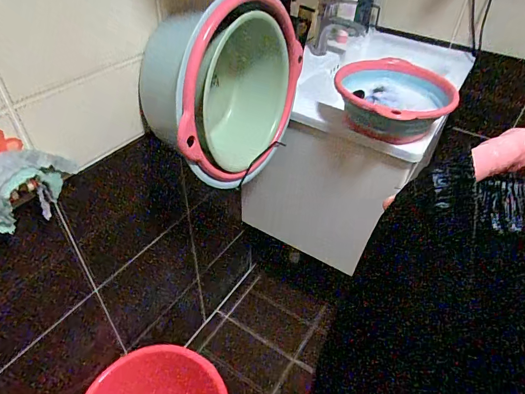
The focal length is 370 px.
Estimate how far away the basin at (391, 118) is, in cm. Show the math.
Edge pixels: (336, 90), (458, 90)
True size ≈ 27.7 cm
Size in pixels = 458 - 336 = 122 px
Depth = focal length × true size / size in pixels = 370 × 27.7 / 122 = 84.0 cm
